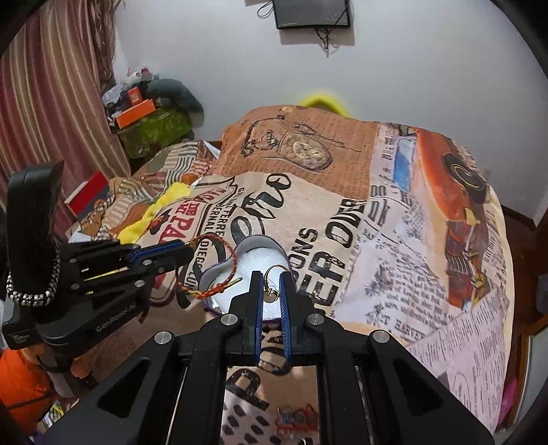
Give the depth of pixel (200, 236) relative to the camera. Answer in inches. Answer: 10.4 in
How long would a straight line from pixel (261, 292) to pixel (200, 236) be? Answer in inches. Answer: 7.2 in
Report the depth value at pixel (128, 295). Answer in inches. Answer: 4.1 in
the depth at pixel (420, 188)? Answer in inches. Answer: 15.6 in
